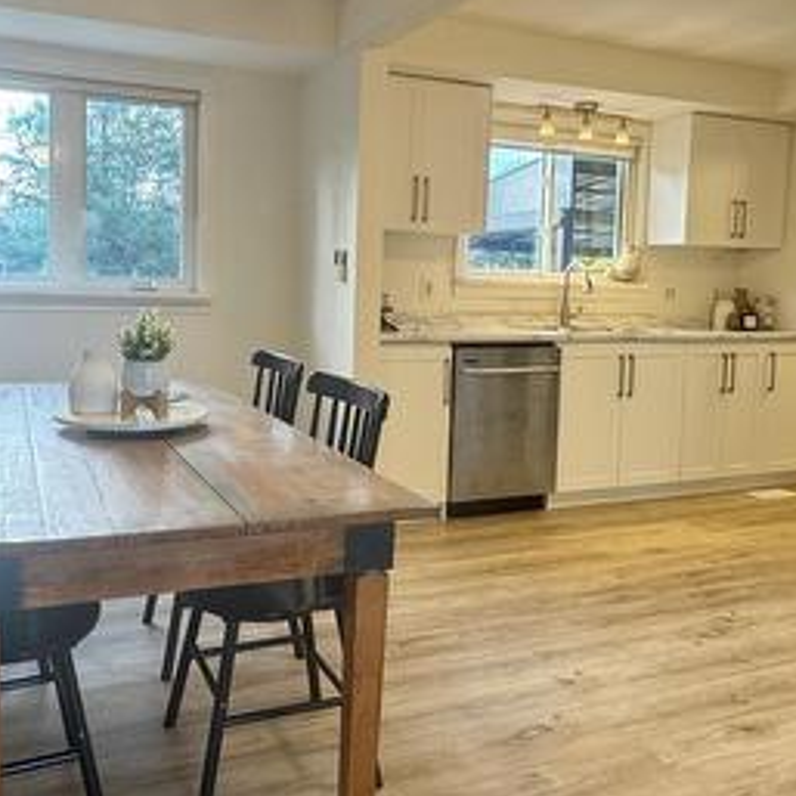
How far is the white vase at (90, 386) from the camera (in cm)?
220.1
